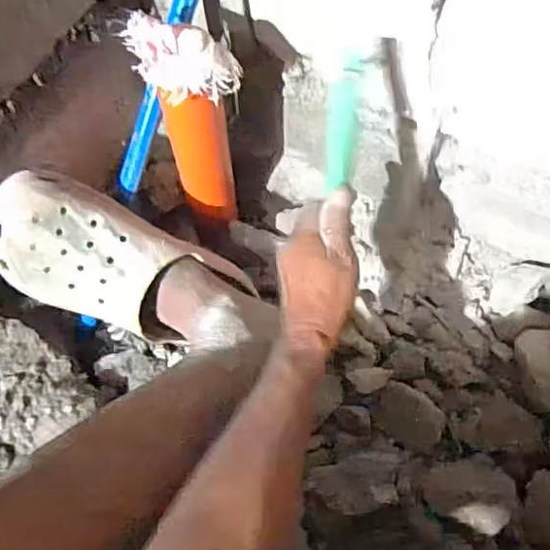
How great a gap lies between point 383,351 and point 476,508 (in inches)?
7.37

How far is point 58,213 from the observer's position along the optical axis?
549 millimetres

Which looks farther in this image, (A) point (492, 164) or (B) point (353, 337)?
(B) point (353, 337)

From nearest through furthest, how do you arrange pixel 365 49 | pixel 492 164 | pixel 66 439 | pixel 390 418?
pixel 66 439
pixel 365 49
pixel 492 164
pixel 390 418

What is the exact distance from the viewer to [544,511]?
60.0cm

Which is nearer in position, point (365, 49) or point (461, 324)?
point (365, 49)

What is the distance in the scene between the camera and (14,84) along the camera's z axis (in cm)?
51.3

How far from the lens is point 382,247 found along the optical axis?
2.265 ft

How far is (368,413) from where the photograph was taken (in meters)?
0.636

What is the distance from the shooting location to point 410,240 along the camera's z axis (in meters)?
0.686

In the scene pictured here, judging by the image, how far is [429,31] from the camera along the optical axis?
1.583 ft

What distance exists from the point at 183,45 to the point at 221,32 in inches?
5.59

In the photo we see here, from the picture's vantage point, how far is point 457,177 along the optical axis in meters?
0.620

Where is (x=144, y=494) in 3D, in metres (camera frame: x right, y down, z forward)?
(-0.091, 0.157, 0.431)

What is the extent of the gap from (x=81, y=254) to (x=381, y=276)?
0.330 meters

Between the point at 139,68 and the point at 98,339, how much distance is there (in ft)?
1.026

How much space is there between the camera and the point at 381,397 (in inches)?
25.03

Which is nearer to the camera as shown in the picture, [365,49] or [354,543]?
[365,49]

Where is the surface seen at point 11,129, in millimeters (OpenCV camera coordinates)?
(-220, -122, 531)

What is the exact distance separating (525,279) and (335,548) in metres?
0.360

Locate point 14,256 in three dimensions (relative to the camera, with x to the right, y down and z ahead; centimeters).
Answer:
(-22.7, -1.6, 55.2)

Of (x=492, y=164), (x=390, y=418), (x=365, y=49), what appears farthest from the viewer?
(x=390, y=418)

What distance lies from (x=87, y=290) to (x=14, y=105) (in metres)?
0.172
